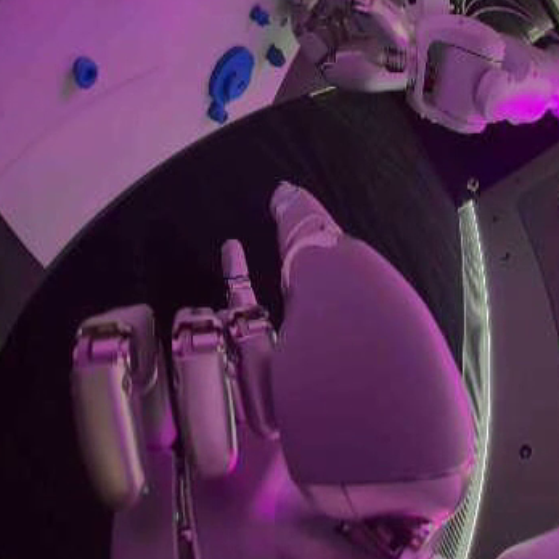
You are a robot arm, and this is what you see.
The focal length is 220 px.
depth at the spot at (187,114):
0.207m.
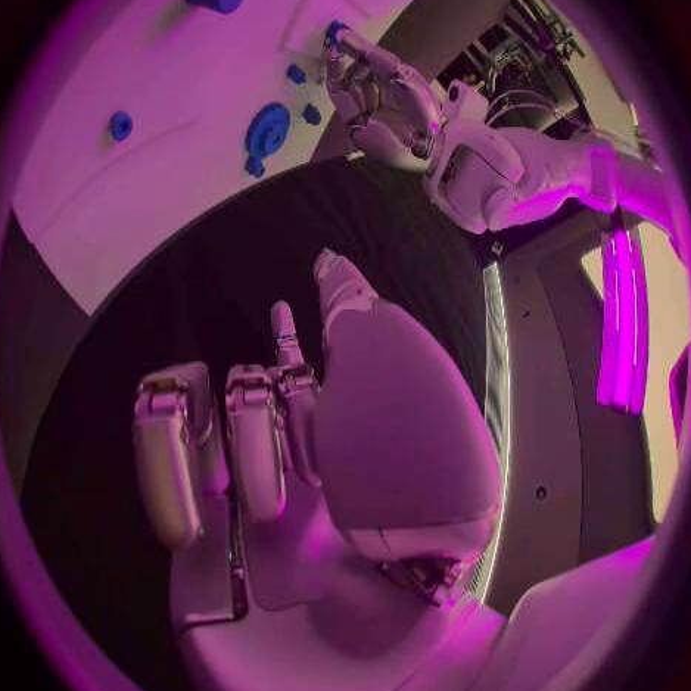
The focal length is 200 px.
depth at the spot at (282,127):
0.171m.
